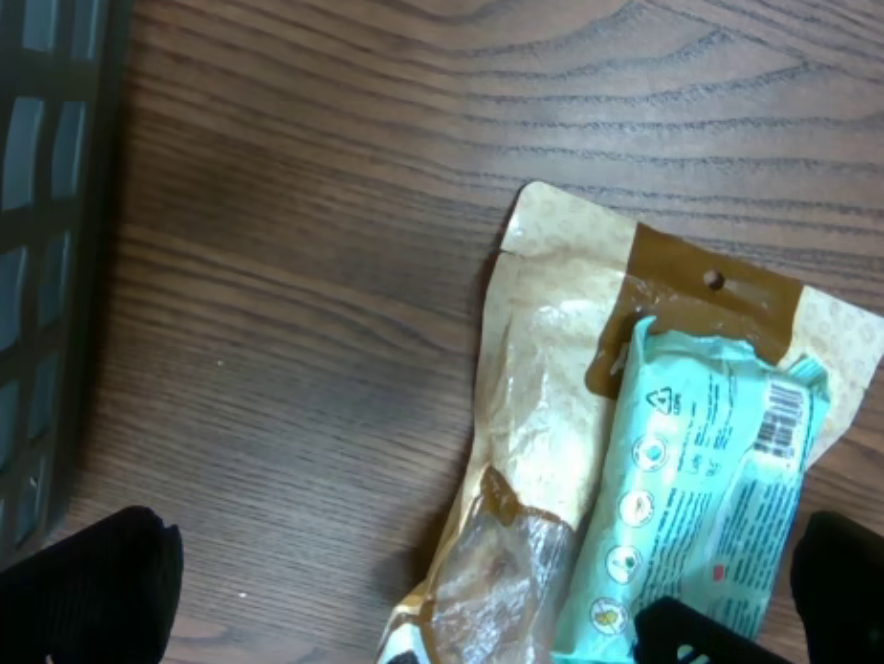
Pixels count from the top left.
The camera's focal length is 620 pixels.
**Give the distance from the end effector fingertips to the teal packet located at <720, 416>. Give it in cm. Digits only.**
13.5

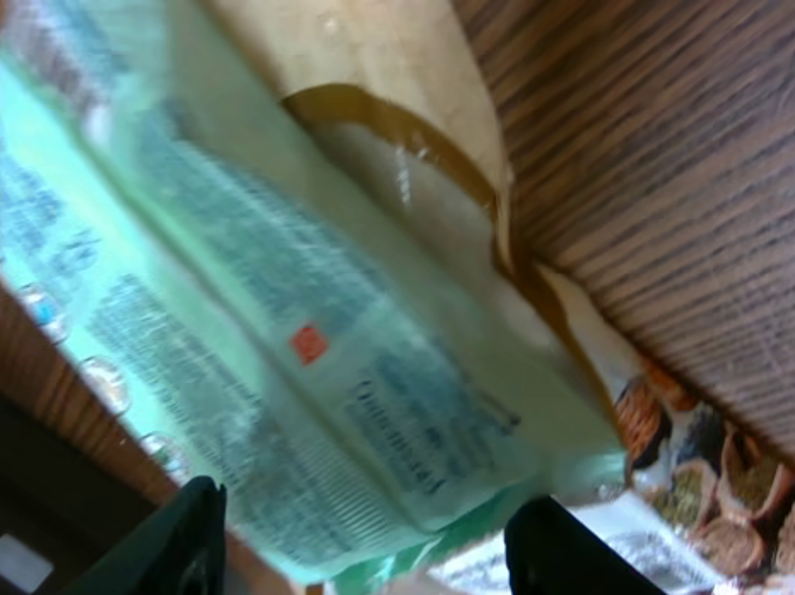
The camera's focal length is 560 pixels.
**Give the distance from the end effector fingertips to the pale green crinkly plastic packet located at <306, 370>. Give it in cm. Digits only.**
2.7

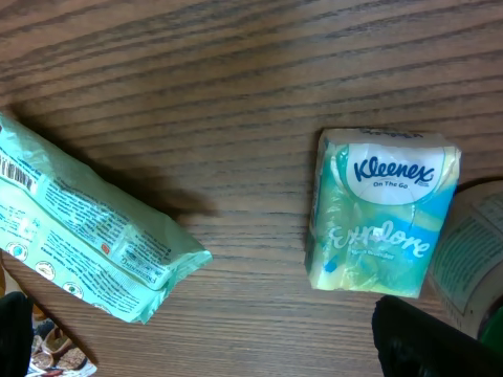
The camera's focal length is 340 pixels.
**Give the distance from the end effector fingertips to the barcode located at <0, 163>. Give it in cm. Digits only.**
13.0

